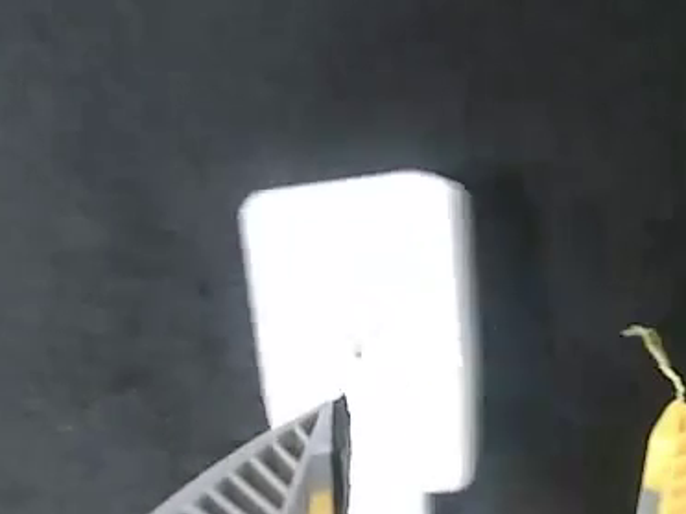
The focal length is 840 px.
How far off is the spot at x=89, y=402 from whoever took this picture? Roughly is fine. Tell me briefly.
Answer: Depth: 6 inches.
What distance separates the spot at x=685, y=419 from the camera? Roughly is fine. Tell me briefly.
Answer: Depth: 5 inches.
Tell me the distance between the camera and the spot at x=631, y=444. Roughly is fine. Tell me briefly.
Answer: Looks like 6 inches.
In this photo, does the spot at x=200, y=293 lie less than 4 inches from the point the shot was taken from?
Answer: no
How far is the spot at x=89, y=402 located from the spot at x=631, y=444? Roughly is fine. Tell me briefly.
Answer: Around 4 inches.
